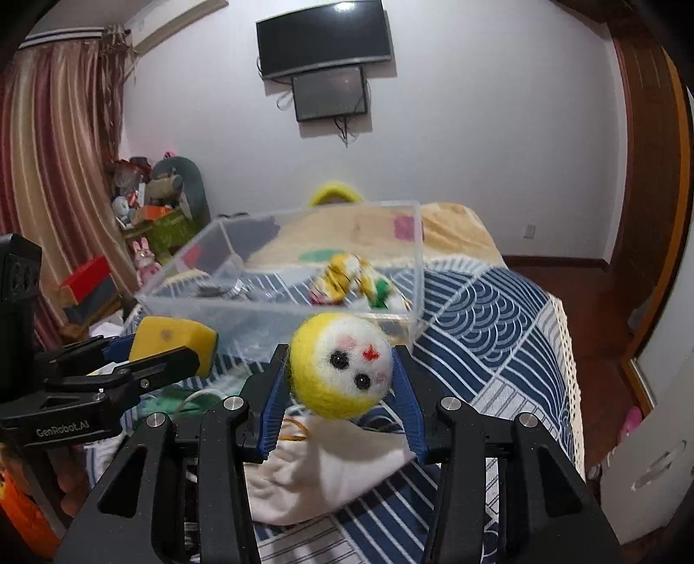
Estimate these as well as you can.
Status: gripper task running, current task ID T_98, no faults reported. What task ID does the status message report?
T_98
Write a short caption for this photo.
Gripper holding a fuzzy ball with a face
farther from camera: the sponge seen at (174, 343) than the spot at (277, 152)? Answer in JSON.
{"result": false}
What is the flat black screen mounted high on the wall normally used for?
Watching shows and videos
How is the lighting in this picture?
The room is lit indoors and a bit dim, but the main objects are easy to see.
